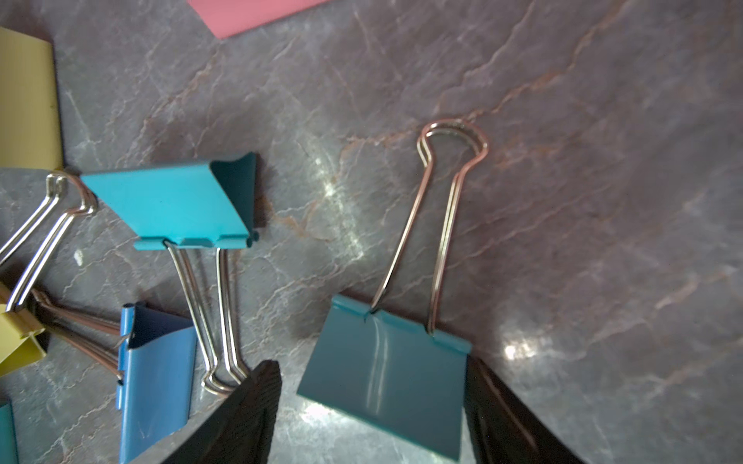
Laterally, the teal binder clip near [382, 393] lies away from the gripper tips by 5 mm to the right.
